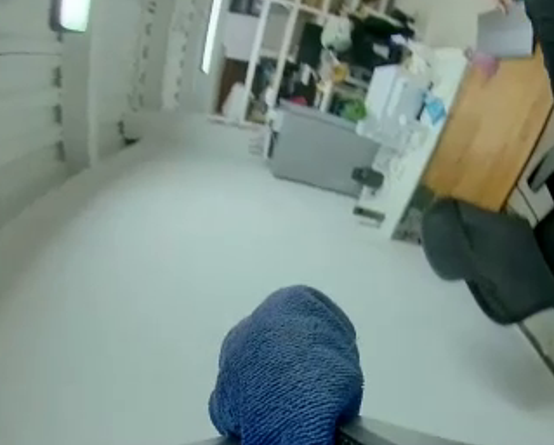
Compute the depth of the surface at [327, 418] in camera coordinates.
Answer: around 0.07 m
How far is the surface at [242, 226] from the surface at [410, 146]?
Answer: around 1.17 m
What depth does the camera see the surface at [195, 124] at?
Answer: around 2.53 m
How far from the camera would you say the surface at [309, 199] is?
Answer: around 1.91 m
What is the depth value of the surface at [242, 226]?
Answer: around 1.31 m
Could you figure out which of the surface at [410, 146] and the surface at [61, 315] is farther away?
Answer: the surface at [410, 146]
